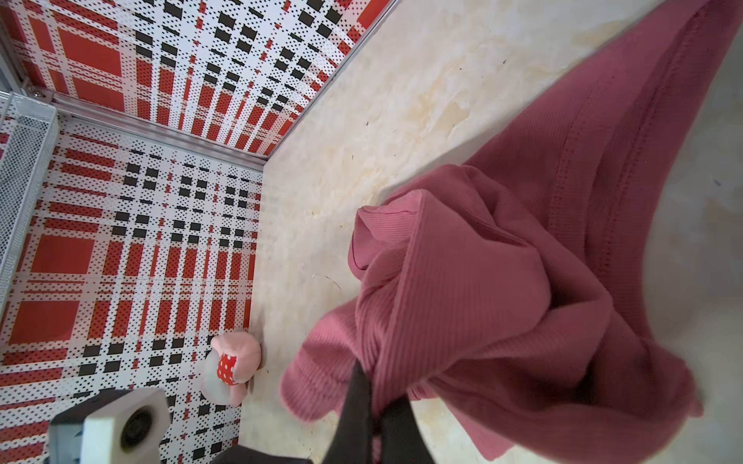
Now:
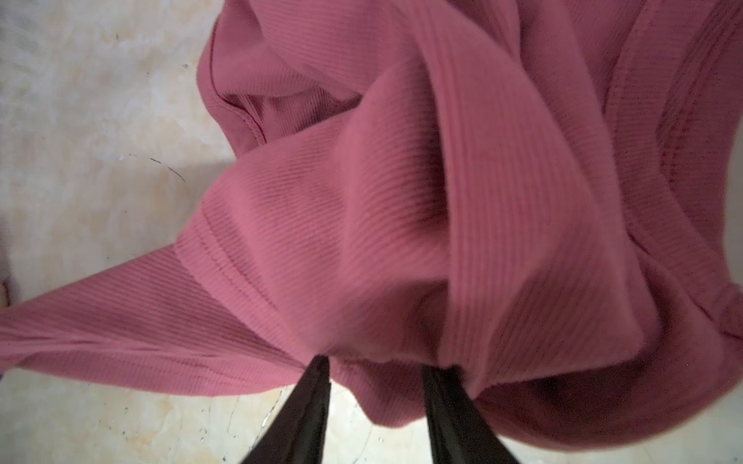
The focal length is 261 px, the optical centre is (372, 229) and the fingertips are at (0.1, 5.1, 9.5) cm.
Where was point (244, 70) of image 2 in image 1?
[367, 252]
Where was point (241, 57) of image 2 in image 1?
[365, 247]
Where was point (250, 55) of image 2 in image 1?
[369, 245]
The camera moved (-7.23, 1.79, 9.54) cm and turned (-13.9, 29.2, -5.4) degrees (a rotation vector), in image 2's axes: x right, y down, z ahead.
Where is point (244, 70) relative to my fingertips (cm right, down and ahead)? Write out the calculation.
Match in image 1: (367, 252)
Lens distortion: small, but non-square pixels can throw off triangulation
Estimated depth ≈ 13.2 cm
Right of the camera ≈ -6.5 cm
Down from the camera ≈ -7.5 cm
From the fingertips = (right, down, depth) − fingertips = (-6.5, -7.5, 13.2) − (0.1, 5.1, 9.5) = (-6.6, -12.6, 3.7) cm
Would closing now pinch that exact spot? no
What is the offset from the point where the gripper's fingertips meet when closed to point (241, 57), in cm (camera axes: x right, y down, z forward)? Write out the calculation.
Match in image 1: (365, 247)
Lens distortion: small, but non-square pixels can throw off triangulation
Estimated depth ≈ 13.2 cm
Right of the camera ≈ -6.7 cm
Down from the camera ≈ -8.1 cm
From the fingertips = (right, down, depth) − fingertips = (-6.7, -8.1, 13.2) − (0.1, 5.1, 9.5) = (-6.8, -13.2, 3.7) cm
Would closing now pinch that exact spot? no
